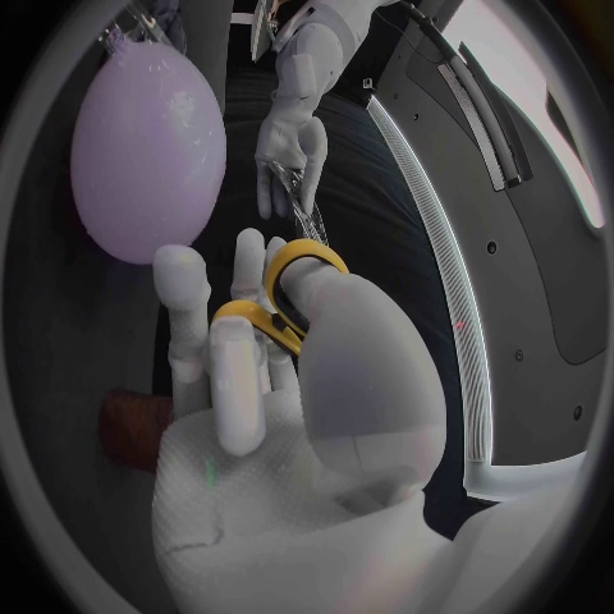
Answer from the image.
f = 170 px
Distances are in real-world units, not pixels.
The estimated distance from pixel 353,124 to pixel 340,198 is 122 cm.
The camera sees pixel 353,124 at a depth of 146 cm.
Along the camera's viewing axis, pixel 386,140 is 155 cm out.
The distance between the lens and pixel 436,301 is 106 cm.
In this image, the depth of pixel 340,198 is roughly 100 cm.
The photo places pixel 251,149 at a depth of 87 cm.
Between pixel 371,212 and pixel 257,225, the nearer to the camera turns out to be pixel 257,225.
